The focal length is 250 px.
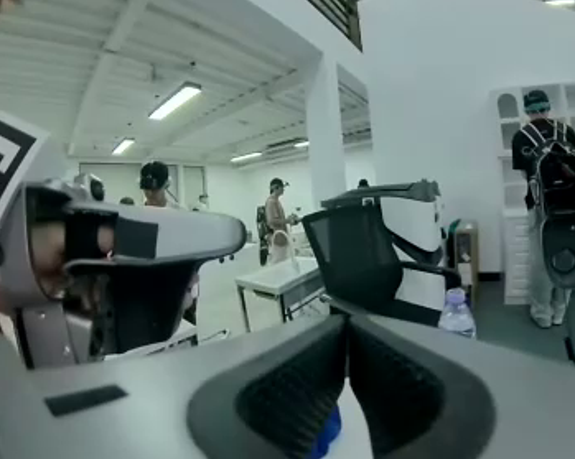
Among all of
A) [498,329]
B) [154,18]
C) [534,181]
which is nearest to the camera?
[534,181]

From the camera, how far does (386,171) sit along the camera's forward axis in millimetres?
2545

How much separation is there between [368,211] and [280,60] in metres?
2.182

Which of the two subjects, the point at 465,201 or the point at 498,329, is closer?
the point at 498,329

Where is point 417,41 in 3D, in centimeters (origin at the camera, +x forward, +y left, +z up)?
(198.9, -135.2, 208.1)

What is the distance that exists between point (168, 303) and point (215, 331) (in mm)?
2687

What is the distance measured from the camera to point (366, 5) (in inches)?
90.03

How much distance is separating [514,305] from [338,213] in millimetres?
1711

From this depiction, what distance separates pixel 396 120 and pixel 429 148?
1.647 feet

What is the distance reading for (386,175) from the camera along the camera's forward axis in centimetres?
255.2

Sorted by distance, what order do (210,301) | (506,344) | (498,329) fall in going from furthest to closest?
(210,301) > (498,329) > (506,344)

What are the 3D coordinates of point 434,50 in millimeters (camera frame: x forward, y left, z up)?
(1891, -1486, 1917)

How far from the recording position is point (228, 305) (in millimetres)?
3222

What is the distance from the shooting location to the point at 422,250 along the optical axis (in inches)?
48.07

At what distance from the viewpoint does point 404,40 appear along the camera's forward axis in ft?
6.835

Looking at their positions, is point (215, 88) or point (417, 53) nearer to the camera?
point (417, 53)

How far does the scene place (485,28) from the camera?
57.77 inches

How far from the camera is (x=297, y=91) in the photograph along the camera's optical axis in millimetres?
3127

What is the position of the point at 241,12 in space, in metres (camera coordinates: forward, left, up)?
(1.380, 0.412, 1.490)

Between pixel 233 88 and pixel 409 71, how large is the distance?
2.267 m

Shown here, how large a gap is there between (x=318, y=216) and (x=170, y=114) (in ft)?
12.522

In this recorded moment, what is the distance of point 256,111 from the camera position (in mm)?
3932

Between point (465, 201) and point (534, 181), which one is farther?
point (465, 201)
